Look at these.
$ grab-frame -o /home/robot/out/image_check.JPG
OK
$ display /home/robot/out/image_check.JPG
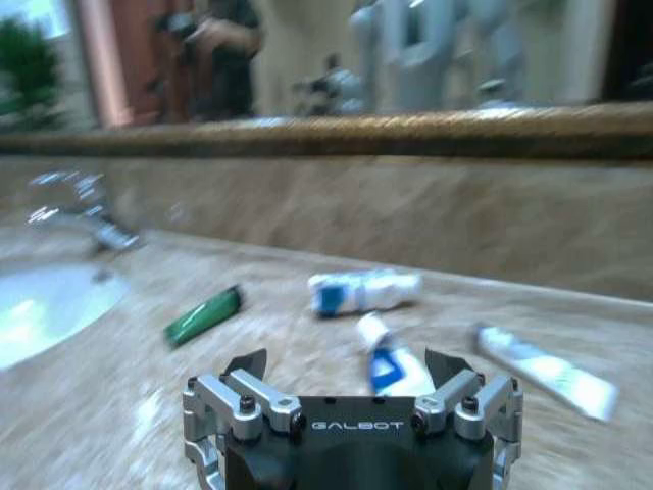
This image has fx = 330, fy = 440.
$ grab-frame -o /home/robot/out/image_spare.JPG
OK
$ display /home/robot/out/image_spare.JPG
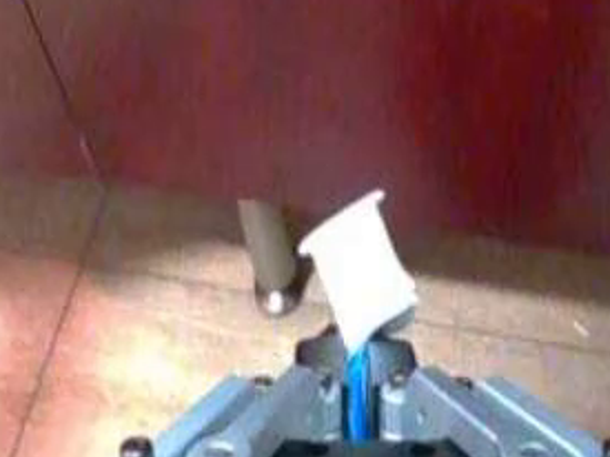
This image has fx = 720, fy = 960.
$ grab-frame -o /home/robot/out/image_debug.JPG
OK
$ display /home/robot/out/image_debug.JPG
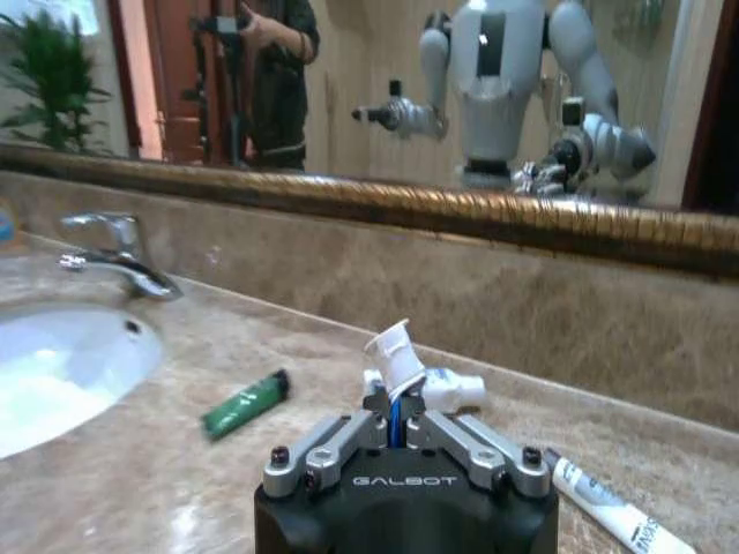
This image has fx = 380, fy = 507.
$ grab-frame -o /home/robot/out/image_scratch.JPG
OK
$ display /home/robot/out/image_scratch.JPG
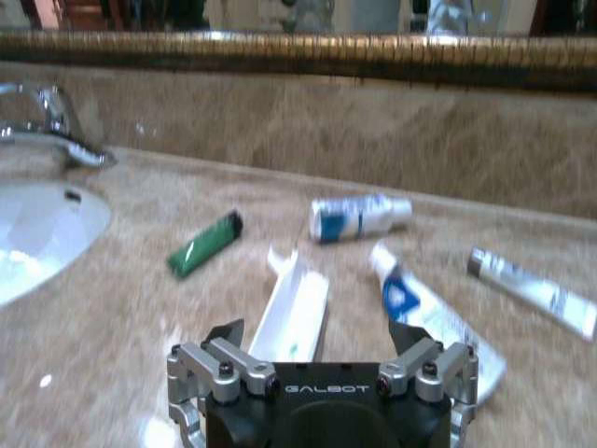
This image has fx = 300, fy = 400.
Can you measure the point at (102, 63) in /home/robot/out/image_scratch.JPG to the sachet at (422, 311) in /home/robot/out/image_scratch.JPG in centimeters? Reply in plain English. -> The distance is about 67.8 centimeters.
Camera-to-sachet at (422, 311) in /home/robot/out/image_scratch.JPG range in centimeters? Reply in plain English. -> Roughly 30.0 centimeters from the viewpoint.
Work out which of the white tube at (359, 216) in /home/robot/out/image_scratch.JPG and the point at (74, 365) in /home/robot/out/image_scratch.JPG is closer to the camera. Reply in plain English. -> Should be the point at (74, 365) in /home/robot/out/image_scratch.JPG.
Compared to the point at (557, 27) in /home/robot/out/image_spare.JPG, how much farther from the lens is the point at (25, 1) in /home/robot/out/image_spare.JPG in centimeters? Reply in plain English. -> By about 9.0 centimeters.
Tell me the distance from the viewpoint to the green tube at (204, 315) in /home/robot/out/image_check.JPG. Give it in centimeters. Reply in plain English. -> Depth: 41.5 centimeters.
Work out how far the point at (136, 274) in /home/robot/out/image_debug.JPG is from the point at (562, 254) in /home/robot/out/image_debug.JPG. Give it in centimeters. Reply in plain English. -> I get 70.0 centimeters.
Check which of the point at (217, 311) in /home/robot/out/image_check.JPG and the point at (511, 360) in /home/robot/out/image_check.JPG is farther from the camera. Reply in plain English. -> The point at (217, 311) in /home/robot/out/image_check.JPG is further away.
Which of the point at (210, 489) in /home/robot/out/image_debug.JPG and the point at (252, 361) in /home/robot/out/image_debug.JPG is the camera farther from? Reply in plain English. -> The point at (252, 361) in /home/robot/out/image_debug.JPG is further away.
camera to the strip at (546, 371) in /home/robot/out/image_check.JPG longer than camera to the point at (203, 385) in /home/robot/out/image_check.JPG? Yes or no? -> Yes.
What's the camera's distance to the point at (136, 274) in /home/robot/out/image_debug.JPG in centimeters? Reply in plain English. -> That's 68.5 centimeters.
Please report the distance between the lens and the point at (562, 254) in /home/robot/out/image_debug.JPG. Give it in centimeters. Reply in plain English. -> It's roughly 44.9 centimeters from the lens.
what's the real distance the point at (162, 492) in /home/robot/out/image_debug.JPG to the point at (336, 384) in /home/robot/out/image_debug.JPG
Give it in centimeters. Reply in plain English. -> About 20.9 centimeters, straight-line.
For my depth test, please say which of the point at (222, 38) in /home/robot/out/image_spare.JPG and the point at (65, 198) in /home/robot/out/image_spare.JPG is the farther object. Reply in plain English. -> That's the point at (65, 198) in /home/robot/out/image_spare.JPG.
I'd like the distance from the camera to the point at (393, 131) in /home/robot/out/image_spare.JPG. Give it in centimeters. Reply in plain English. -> The camera is 51.9 centimeters from the point at (393, 131) in /home/robot/out/image_spare.JPG.
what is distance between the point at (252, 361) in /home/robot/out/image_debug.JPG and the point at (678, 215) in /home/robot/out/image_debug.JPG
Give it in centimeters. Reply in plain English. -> It's about 52.4 centimeters.
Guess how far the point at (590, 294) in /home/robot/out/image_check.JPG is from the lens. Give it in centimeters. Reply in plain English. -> The point at (590, 294) in /home/robot/out/image_check.JPG sits about 42.6 centimeters away.
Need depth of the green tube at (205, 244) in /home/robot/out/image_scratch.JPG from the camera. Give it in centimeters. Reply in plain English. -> That's 37.8 centimeters.
